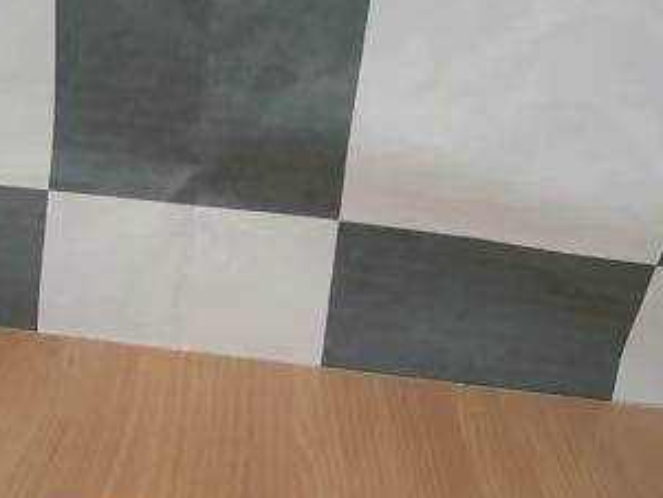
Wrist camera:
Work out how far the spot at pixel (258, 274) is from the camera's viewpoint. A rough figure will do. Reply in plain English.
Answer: About 46 cm.
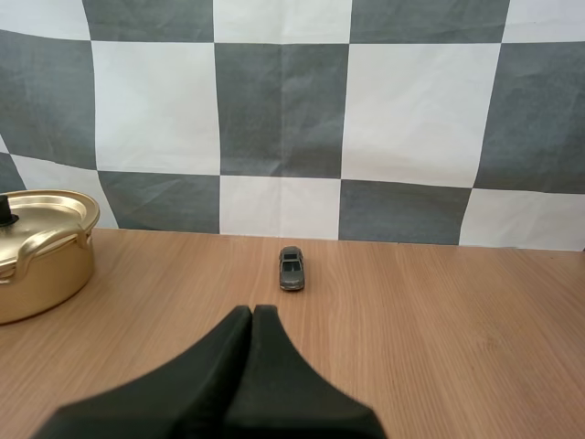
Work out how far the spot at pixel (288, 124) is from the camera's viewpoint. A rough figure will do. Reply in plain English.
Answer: About 44 cm.
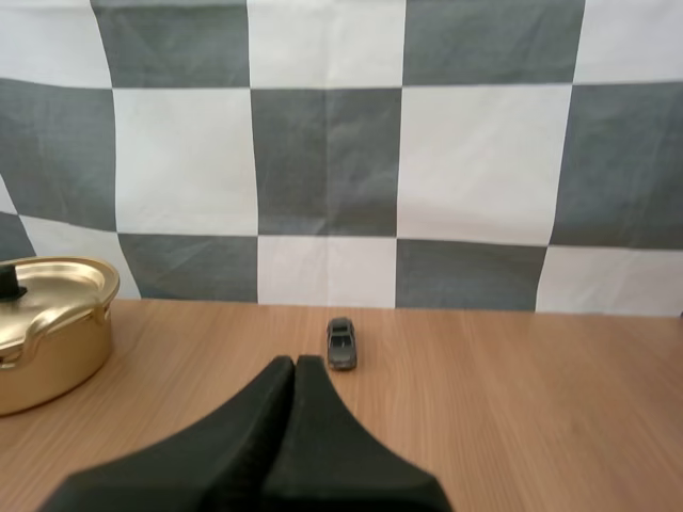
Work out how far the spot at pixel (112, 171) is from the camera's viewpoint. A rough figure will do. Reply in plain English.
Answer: About 46 cm.
